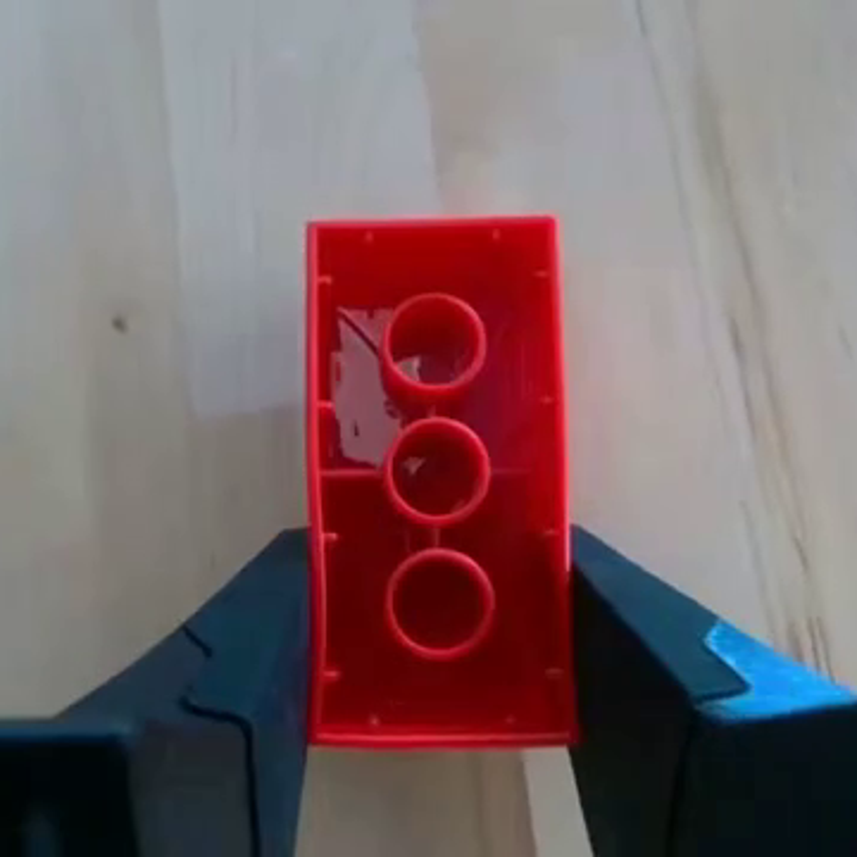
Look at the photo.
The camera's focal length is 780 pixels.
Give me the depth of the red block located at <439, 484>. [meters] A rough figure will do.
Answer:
The depth is 0.09 meters.
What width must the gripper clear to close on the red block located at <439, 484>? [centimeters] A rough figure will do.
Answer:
Something like 3 centimeters.
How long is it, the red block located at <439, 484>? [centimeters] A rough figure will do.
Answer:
6 centimeters or so.
